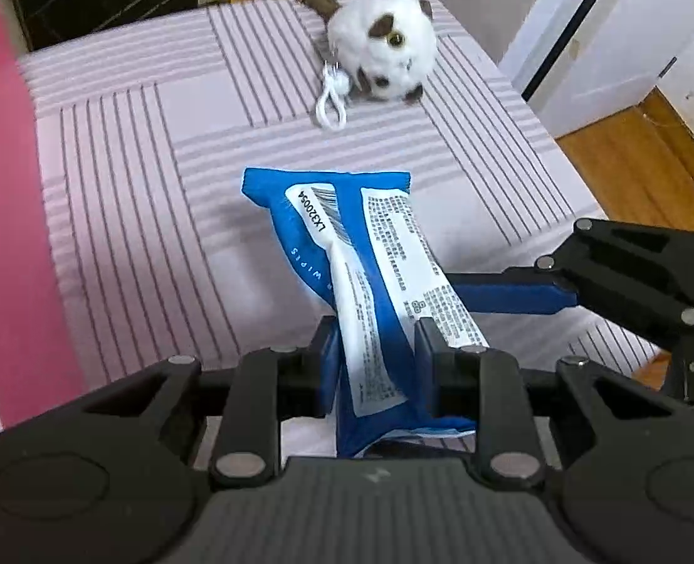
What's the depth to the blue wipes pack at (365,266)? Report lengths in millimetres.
173 mm
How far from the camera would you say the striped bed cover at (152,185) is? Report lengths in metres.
0.251 m
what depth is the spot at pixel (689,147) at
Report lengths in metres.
1.309 m
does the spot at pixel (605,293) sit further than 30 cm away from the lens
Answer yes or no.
no
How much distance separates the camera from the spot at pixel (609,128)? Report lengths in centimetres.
133.1 cm
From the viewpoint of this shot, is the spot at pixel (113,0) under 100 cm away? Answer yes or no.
yes
